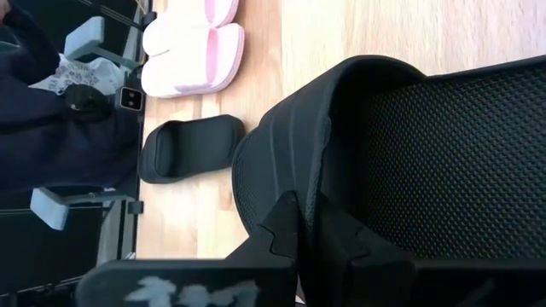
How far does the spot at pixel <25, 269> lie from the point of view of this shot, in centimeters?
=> 180.7cm
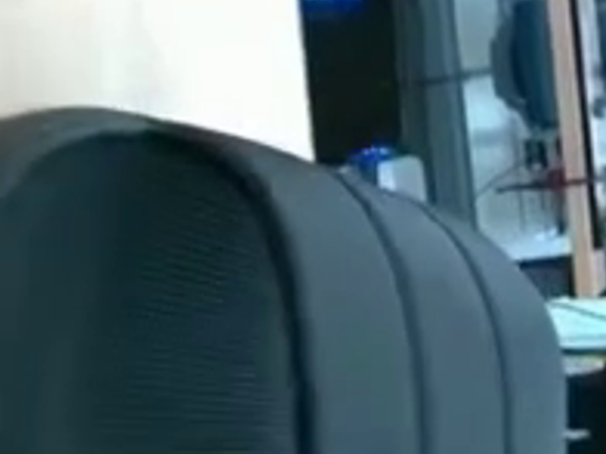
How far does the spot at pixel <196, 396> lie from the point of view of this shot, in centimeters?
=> 11.8cm
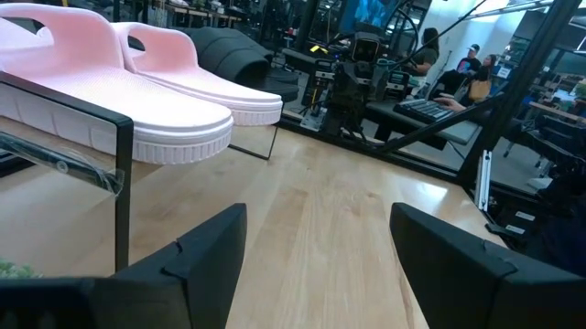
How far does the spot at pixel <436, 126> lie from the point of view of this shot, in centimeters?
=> 73.6cm
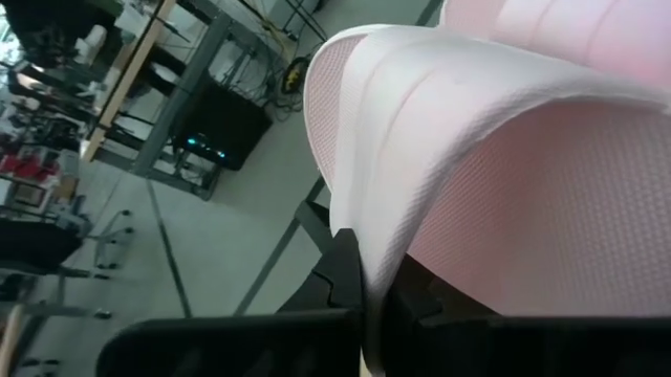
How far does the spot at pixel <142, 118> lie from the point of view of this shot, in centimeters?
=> 236.9cm
